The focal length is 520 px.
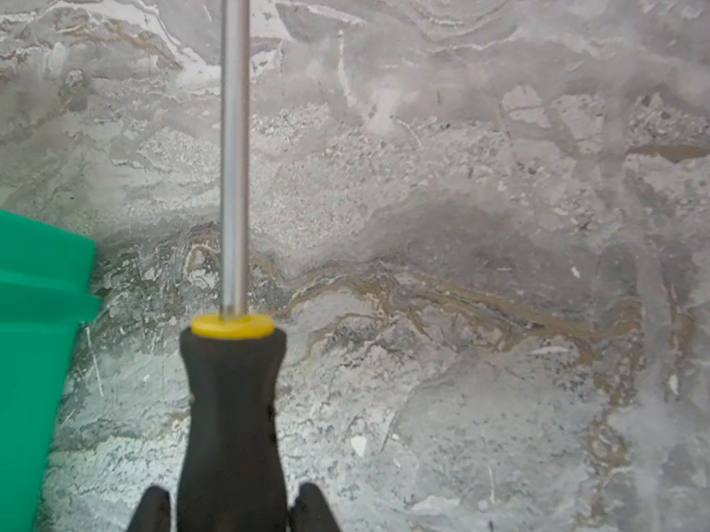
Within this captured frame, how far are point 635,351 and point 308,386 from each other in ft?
0.325

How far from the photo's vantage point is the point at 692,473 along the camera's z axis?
0.573 ft

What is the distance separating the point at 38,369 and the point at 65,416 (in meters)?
0.031

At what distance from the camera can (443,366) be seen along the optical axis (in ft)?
0.603

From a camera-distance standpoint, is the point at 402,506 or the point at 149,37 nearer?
the point at 402,506

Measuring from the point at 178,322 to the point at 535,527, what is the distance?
13.1 cm

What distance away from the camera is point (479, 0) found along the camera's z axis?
0.195m

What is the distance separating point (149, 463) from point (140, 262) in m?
0.072

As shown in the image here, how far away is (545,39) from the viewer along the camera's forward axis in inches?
7.55

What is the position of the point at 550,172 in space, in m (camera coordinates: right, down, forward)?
(0.060, -0.030, 0.187)

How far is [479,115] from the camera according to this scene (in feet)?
0.627

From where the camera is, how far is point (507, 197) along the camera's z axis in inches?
7.38

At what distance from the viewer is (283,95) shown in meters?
0.200

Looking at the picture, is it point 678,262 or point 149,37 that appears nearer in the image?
point 678,262

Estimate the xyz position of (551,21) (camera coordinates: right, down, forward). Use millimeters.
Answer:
(65, -80, 192)

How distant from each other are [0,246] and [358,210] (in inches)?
4.74

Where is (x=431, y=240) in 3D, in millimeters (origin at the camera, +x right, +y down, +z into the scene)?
(23, -9, 188)

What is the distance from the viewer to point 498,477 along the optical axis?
7.05 inches

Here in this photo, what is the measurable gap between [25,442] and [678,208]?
0.229m

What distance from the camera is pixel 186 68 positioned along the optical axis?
0.206 m
